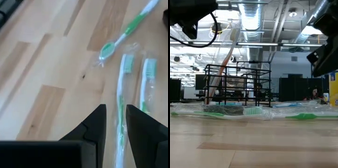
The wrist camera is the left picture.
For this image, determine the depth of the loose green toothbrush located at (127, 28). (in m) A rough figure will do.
0.25

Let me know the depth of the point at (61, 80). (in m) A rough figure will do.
0.23

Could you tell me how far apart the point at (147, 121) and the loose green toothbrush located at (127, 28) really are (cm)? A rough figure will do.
21

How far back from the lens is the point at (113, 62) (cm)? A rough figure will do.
22

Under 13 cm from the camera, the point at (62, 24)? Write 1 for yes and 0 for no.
0

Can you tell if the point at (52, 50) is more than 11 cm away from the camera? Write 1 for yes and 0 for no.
1

